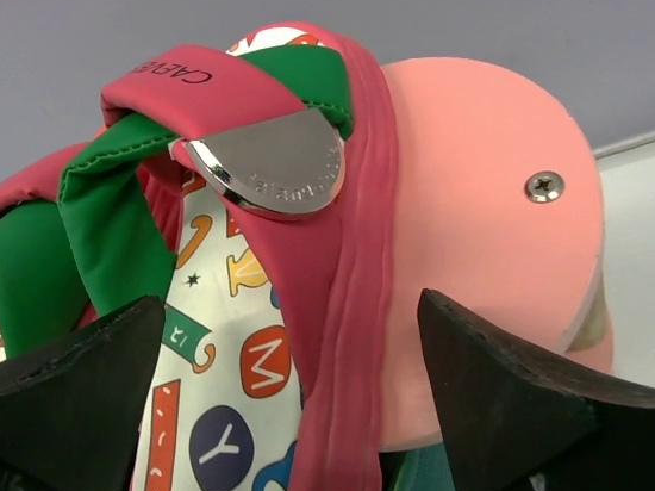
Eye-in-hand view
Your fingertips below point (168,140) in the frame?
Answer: Yes
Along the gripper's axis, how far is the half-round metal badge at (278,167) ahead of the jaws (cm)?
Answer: 2.6cm
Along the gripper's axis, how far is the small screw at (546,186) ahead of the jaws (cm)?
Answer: 3.7cm
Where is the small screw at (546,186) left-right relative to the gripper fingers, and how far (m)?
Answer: Right by 0.088m
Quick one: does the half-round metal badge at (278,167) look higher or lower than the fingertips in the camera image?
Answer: Higher
